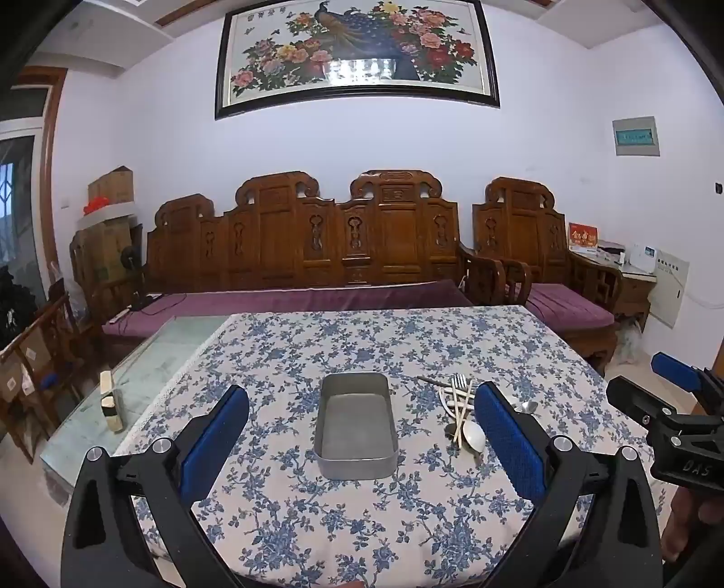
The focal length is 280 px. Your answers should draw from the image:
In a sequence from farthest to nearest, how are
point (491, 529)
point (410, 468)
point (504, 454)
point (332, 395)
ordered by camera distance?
point (332, 395) > point (410, 468) > point (491, 529) > point (504, 454)

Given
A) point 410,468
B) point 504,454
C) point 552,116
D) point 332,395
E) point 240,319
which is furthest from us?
point 552,116

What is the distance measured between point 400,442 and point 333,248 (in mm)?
1265

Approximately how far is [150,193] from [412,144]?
1.864 metres

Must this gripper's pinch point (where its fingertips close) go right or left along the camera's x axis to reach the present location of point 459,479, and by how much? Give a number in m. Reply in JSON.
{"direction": "right", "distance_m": 0.148}

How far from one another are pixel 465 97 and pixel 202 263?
195.8cm

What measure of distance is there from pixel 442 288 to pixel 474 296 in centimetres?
22.4

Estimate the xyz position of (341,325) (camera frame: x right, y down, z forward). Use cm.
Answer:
(-6.2, 5.4, 84.7)

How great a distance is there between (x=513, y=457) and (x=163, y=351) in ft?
3.018

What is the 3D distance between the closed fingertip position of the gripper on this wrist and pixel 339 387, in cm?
42.9

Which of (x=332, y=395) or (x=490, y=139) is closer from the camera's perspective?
(x=332, y=395)

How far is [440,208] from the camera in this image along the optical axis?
1.487 metres

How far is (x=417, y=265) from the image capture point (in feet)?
5.025

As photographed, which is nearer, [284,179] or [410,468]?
[410,468]

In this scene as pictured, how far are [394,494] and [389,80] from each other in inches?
73.41

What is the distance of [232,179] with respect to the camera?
4.864ft

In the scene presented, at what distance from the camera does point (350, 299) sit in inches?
52.55

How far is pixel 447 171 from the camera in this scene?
144.6 cm

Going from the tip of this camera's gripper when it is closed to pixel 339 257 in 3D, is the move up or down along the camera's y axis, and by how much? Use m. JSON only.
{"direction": "up", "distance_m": 0.319}

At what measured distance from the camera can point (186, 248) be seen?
61.22 inches

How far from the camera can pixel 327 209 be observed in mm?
1510

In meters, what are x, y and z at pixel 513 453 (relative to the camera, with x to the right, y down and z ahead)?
(0.053, 0.051, 0.077)

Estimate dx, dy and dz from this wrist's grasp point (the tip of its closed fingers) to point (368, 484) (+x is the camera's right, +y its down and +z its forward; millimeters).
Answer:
(10, 225, 221)

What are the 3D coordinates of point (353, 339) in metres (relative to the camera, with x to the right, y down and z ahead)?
(-0.022, 0.088, 0.758)

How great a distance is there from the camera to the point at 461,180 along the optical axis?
1.459m

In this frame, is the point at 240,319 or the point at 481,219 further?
the point at 481,219

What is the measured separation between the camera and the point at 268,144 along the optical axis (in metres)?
1.411
